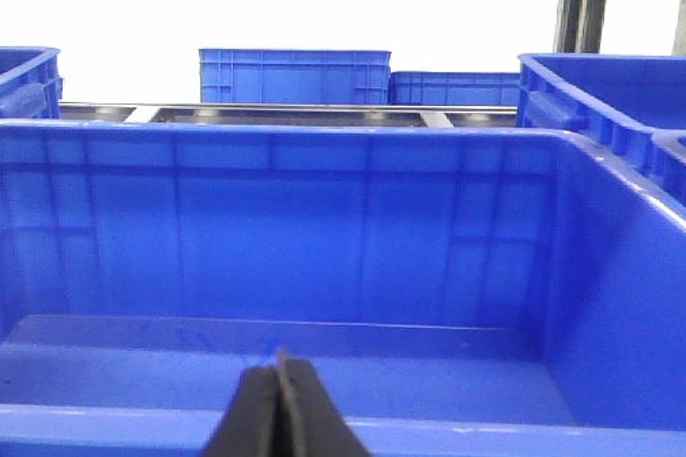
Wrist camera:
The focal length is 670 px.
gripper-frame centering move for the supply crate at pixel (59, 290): 17 cm left; 16 cm down
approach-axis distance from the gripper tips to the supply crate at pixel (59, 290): 38 cm
